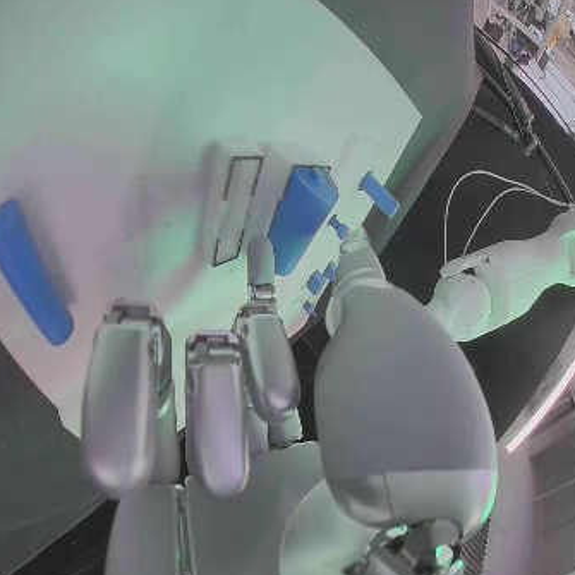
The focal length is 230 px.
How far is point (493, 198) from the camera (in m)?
0.512
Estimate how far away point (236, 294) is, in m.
0.190
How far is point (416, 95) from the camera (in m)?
0.196
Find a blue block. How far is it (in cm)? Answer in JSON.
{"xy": [299, 215], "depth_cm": 12.5}
